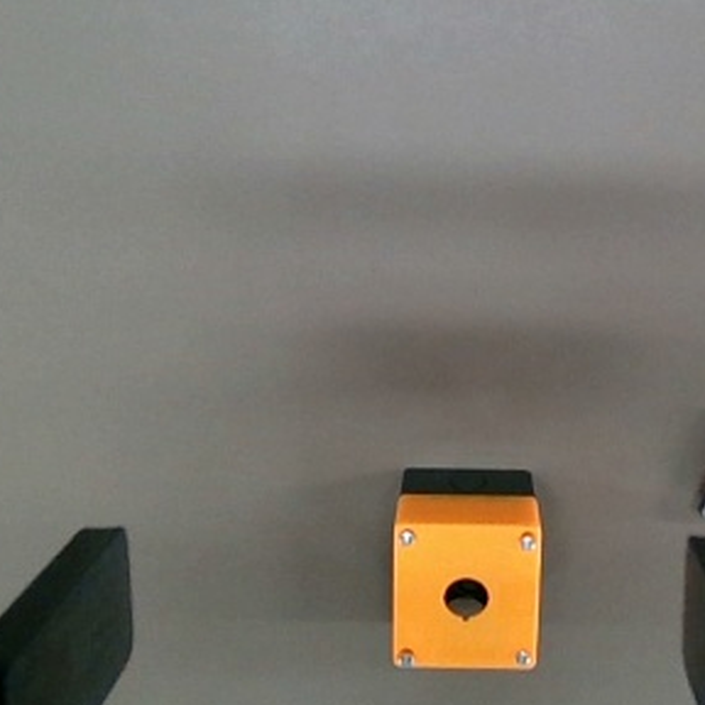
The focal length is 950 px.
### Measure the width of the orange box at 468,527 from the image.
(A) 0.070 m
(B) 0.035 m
A

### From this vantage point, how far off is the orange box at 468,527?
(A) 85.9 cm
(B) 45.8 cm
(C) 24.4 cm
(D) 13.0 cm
B

